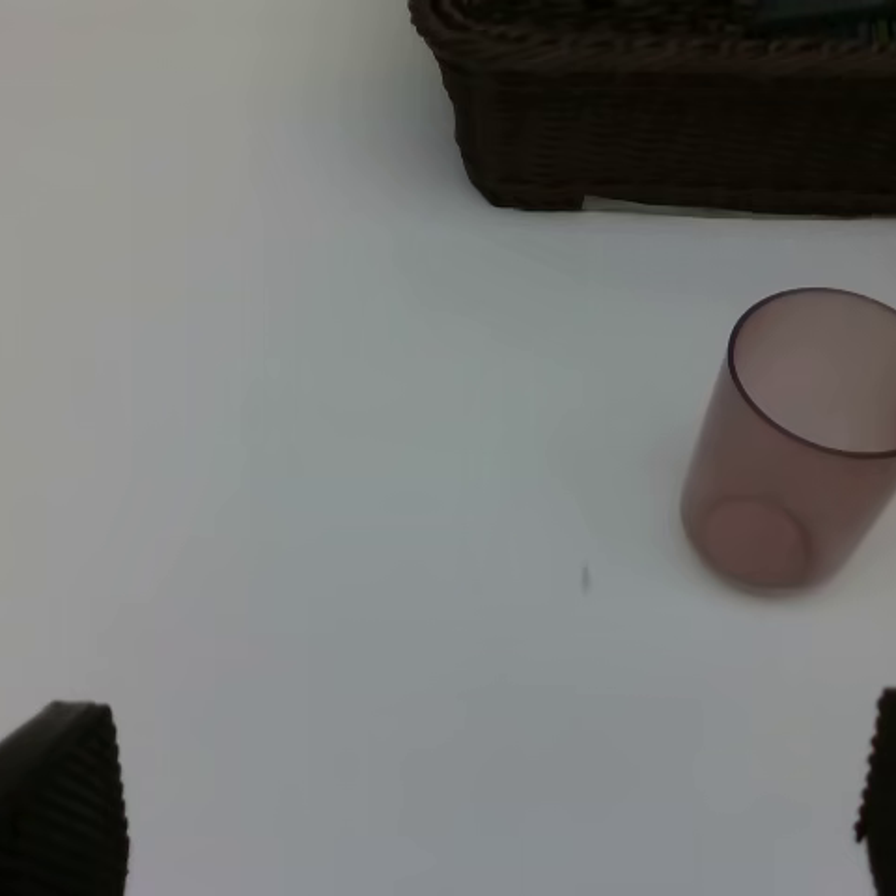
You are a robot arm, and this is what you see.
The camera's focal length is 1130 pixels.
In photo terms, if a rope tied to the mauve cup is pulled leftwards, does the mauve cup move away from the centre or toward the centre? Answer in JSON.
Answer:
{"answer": "toward the centre"}
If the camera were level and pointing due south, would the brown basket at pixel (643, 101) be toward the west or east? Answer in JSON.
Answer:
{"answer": "west"}
